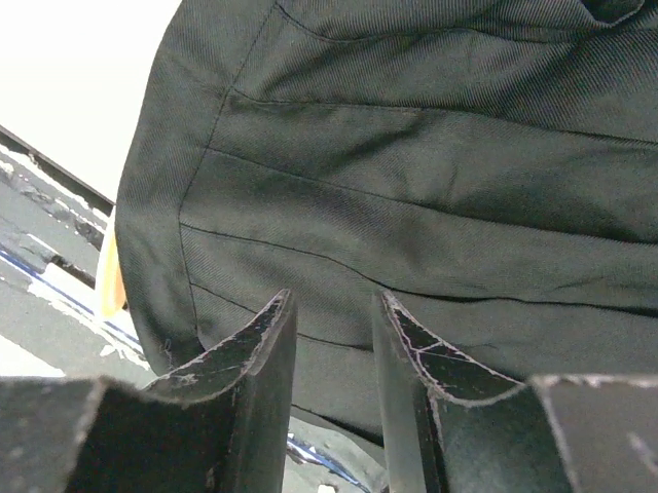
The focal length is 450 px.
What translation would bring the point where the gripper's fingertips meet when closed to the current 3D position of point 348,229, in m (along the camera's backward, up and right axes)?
(-0.058, 0.025, 0.007)

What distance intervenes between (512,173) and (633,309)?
0.285 ft

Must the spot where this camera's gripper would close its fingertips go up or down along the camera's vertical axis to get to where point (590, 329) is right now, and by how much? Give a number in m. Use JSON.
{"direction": "down", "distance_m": 0.021}

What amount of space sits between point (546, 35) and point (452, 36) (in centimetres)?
3.2

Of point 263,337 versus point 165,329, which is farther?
point 165,329

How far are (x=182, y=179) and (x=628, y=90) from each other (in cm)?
19.1

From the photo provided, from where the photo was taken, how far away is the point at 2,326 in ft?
0.92

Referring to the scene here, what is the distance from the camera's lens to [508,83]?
16.8cm

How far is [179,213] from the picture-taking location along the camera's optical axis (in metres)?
0.22

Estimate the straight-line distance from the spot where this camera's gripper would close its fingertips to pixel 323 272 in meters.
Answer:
0.07

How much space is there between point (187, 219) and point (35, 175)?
100 mm

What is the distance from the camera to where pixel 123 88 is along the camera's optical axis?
0.23m

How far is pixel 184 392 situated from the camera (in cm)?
6.6

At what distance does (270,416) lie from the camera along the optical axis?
0.09 metres

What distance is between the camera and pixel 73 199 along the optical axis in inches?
9.85

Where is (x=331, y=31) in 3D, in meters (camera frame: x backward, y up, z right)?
(-0.175, 0.085, 0.001)

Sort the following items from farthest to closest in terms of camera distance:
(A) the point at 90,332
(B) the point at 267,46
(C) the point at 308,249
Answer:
1. (A) the point at 90,332
2. (C) the point at 308,249
3. (B) the point at 267,46

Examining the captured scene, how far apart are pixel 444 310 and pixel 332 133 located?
0.323 ft

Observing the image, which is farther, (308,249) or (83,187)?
(83,187)

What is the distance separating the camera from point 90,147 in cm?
23.9

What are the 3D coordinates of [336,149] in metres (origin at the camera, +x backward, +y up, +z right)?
(-0.201, 0.044, 0.004)

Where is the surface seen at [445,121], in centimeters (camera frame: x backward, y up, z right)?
(-17.9, 5.1, 4.7)

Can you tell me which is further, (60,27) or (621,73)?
(60,27)

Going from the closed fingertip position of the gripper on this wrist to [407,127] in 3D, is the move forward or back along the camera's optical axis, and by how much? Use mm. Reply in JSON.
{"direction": "forward", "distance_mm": 37}

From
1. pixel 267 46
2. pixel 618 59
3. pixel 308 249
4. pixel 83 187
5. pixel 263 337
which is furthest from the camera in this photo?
pixel 83 187

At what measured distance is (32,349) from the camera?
284 mm

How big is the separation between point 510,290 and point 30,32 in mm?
265
